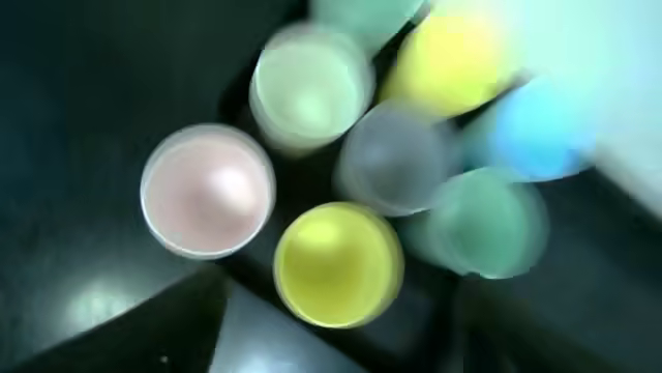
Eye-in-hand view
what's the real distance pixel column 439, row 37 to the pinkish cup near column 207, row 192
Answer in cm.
approximately 21.3cm

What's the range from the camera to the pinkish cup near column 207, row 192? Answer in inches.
approximately 8.3in

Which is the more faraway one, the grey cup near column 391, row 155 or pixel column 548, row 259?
pixel column 548, row 259

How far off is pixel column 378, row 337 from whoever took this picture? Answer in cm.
approximately 29.6cm

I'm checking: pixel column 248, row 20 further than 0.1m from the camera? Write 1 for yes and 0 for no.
1

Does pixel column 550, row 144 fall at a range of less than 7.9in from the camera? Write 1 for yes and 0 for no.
0

